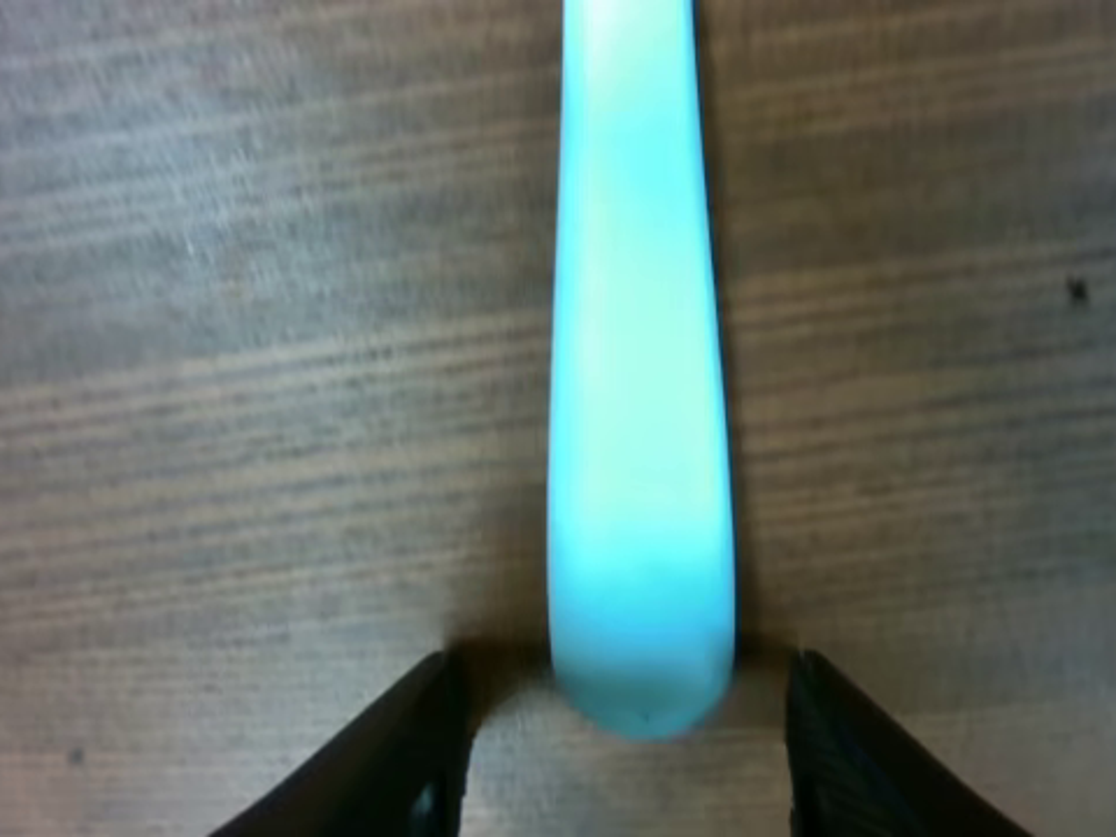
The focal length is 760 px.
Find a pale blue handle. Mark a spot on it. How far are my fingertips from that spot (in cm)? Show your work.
Where the fingertips would meet: at (623, 687), depth ≈ 9.5 cm
Pale blue handle: at (638, 445), depth ≈ 8.5 cm
Ahead = object depth - fingertip depth = 8.5 - 9.5 = -1.0 cm
Right of the fingertips ≈ 0.2 cm
Down from the fingertips ≈ -3.1 cm
Total distance = sqrt(ahead^2 + right^2 + down^2) = sqrt((-1.0)^2 + 0.2^2 + (-3.1)^2) = 3.3 cm
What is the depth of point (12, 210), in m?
0.087
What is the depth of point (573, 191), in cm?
8.2
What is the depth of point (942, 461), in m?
0.092
